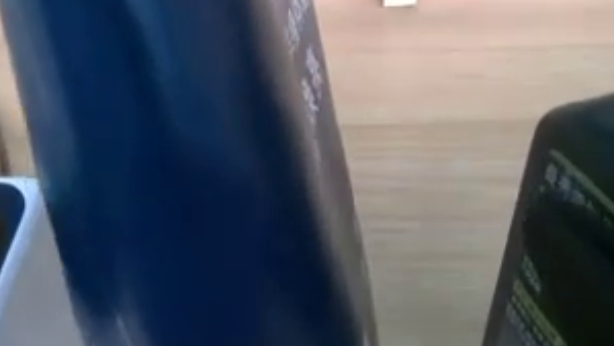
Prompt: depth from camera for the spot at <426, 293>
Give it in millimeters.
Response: 233mm.

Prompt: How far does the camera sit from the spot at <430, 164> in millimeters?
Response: 291mm.

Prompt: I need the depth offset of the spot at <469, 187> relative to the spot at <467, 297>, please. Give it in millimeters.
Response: 46mm.

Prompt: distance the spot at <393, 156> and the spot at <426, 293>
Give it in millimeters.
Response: 79mm.

